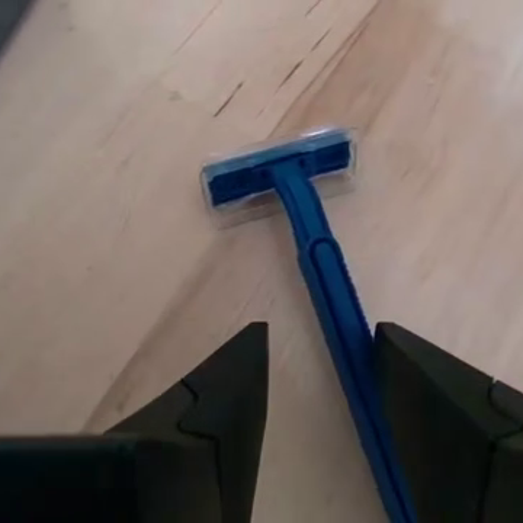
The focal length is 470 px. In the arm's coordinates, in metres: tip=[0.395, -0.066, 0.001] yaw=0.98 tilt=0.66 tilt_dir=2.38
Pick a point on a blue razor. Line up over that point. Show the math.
Blue razor: pixel (313, 238)
Spot straight below the gripper: (324, 348)
Error right in the picture ≈ -0.004 m
Error up in the picture ≈ 0.022 m
Picture right, in the arm's axes = (cos(yaw), sin(yaw)) = (cos(0.98), sin(0.98)) = (0.557, 0.830)
Picture up, in the arm's axes = (-sin(yaw), cos(yaw)) = (-0.830, 0.557)
Move = error right * picture right + error up * picture up = -0.004 * (0.557, 0.830) + 0.022 * (-0.830, 0.557) = (-0.020, 0.009) m
Goal = tip + move = (0.395, -0.066) + (-0.020, 0.009) = (0.375, -0.057) m
Distance to move = sqrt((-0.020)^2 + 0.009^2) = 0.022 m
Lined up already (within 0.02 m)? 0.022 >= 0.02, so no
